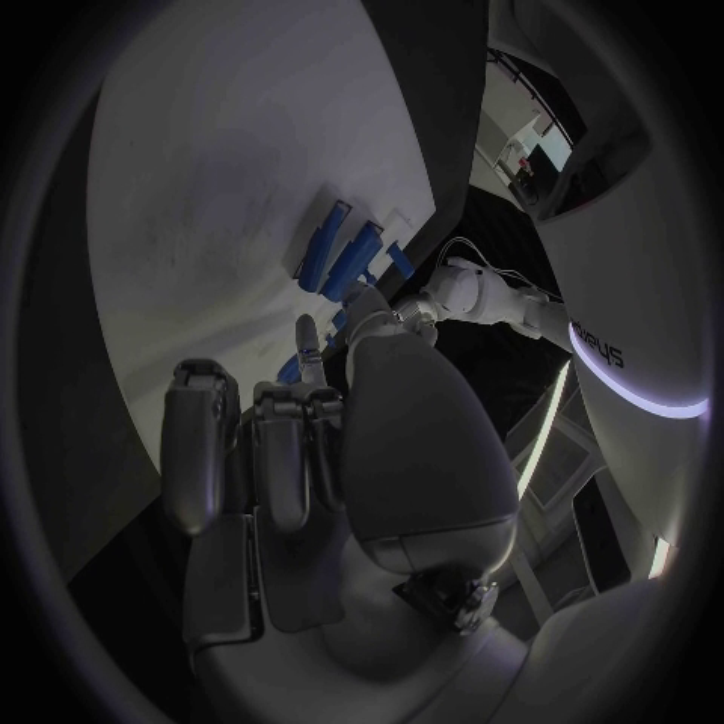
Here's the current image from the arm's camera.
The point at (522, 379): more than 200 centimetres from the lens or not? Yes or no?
No
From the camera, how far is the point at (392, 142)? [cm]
Depth: 10.9 centimetres.
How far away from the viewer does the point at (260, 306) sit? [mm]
I'd say 146 millimetres.
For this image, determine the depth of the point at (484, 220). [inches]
40.9 inches from the camera.
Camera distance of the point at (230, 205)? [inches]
Looks like 2.7 inches.
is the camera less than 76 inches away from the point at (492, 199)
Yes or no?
Yes
